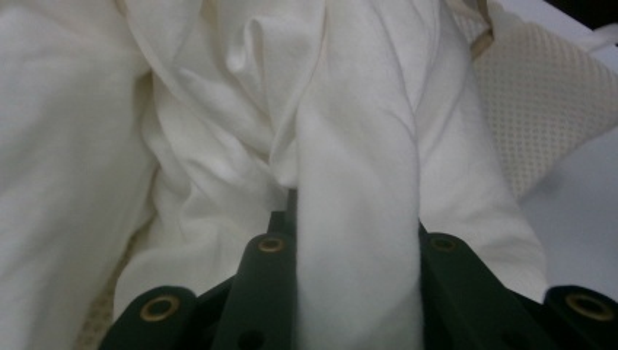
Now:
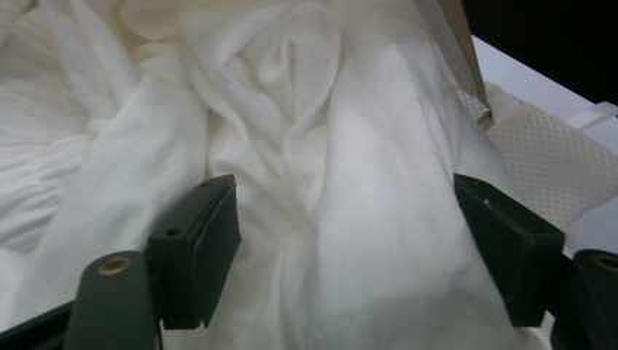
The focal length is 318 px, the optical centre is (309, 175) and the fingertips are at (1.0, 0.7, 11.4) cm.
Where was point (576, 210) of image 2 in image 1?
[574, 142]
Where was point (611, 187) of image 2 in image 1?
[614, 115]
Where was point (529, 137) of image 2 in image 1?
[533, 58]
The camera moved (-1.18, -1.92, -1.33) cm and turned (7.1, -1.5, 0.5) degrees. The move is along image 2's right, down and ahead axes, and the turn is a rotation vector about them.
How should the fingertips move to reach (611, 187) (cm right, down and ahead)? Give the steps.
Match in image 1: (614, 115)
Lens distortion: small
Without the rotation = (614, 115) rotated by (-7.1, 1.5, -0.5) degrees = (625, 151)
Shift in y = 151 - 187 = -36 px
Pixels from centre = 151 - 175 = -24 px
Depth = (focal length × move down - pixels from centre × move ahead) / shift = (318 × (-1.92) - (-24) × (-1.33)) / (-36) = (-610.56 - 31.92) / (-36) = -642.48 / (-36) = 17.8 cm
Right of the camera ≈ 17.1 cm
Down from the camera ≈ 0.7 cm
Offset = (right, down, depth) - fingertips = (17.1, 0.7, 17.8) - (1.0, 0.7, 11.4) = (16.1, 0.0, 6.4) cm
Between the fingers? no
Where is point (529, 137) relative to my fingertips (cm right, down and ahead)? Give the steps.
Match in image 1: (533, 58)
Lens distortion: small
Without the rotation = (533, 58) rotated by (-7.1, 1.5, -0.5) degrees = (536, 97)
Shift in y = 97 - 137 = -40 px
Pixels from centre = 97 - 175 = -78 px
Depth = (focal length × move down - pixels from centre × move ahead) / shift = (318 × (-1.92) - (-78) × (-1.33)) / (-40) = (-610.56 - 103.74) / (-40) = -714.3 / (-40) = 17.9 cm
Right of the camera ≈ 12.6 cm
Down from the camera ≈ -2.1 cm
Offset = (right, down, depth) - fingertips = (12.6, -2.1, 17.9) - (1.0, 0.7, 11.4) = (11.6, -2.8, 6.5) cm
Between the fingers? no
